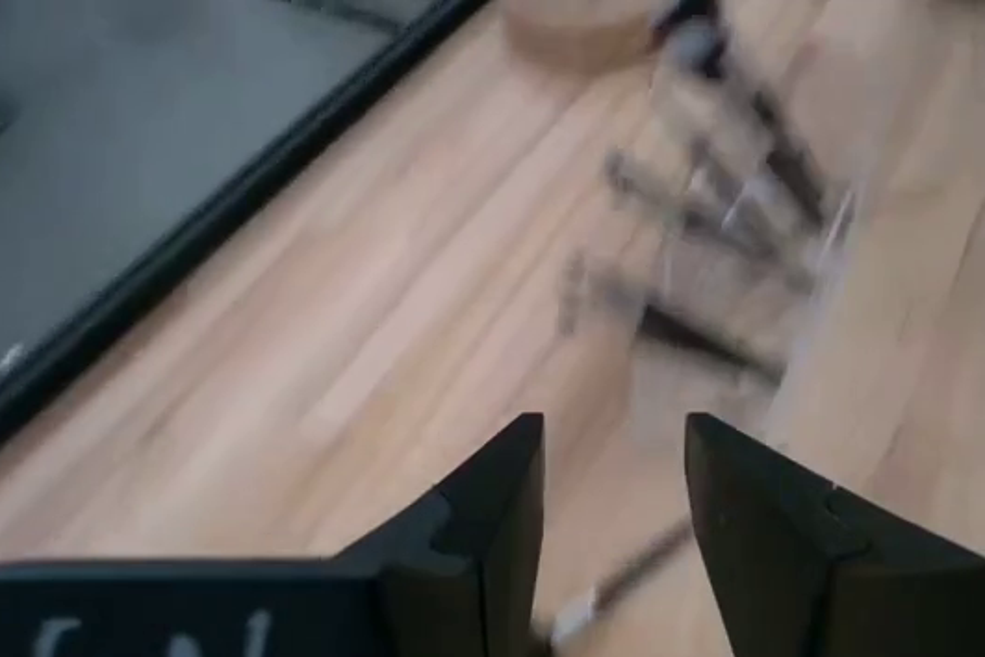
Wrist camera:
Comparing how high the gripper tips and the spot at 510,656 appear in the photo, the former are higher.
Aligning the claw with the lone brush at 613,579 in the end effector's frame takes 1.0 centimetres right and 12.5 centimetres down.
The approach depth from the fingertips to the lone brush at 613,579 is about 10.5 centimetres.
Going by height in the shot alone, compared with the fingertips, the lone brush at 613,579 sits lower.
